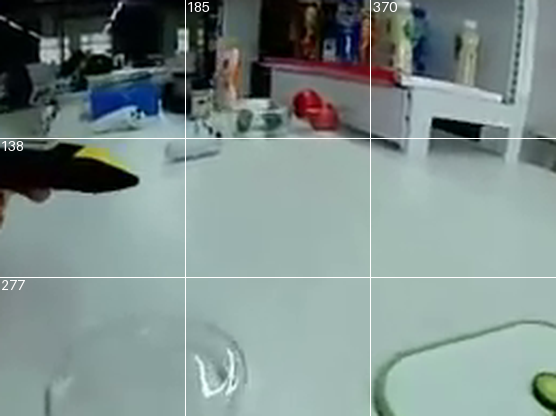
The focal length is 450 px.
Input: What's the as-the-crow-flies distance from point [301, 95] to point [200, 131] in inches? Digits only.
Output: 13.1
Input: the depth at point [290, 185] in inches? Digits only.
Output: 24.3
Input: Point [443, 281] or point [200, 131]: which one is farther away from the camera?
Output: point [200, 131]
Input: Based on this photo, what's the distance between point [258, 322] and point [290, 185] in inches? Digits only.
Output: 13.3
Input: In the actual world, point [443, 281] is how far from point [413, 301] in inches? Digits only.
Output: 2.1
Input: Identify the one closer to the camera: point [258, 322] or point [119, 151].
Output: point [258, 322]
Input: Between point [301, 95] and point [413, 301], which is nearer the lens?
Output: point [413, 301]
